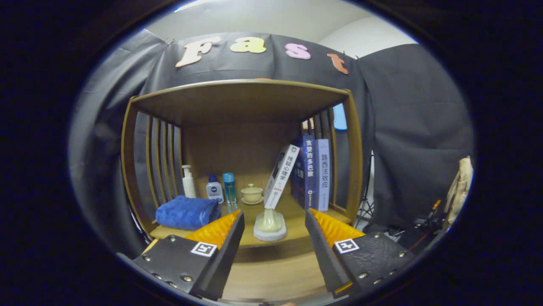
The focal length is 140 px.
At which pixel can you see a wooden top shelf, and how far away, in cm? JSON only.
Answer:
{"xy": [242, 100], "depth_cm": 32.4}

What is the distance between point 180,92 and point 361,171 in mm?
457

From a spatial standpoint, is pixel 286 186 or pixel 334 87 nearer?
pixel 286 186

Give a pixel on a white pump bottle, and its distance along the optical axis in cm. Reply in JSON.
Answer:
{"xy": [188, 181], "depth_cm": 43.0}

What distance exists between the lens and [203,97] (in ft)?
0.872

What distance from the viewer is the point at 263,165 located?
0.582 m

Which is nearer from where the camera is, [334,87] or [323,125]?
[323,125]

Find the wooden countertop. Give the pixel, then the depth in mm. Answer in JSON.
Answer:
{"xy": [297, 208], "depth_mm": 422}

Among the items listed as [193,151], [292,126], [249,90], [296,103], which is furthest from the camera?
[292,126]

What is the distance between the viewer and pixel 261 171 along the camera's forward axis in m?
0.581

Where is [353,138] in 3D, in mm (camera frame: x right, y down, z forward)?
(194, -56, 300)

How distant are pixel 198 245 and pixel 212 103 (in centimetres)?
36.2

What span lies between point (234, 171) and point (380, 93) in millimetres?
1264

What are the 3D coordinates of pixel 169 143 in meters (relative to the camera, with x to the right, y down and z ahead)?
(-0.387, -0.066, 0.401)

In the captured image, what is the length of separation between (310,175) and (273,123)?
320 millimetres

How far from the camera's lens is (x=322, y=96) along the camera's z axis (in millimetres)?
311

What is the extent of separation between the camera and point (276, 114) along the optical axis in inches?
18.54

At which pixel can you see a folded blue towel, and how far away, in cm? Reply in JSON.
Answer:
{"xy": [186, 213], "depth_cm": 27.1}

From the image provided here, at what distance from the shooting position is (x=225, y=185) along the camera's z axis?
467mm

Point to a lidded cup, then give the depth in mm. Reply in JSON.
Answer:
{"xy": [252, 193], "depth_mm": 457}

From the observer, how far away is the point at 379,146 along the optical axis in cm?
85.2

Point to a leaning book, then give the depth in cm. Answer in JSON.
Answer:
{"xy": [281, 176], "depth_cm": 42.2}

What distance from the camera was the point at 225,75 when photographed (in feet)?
1.896
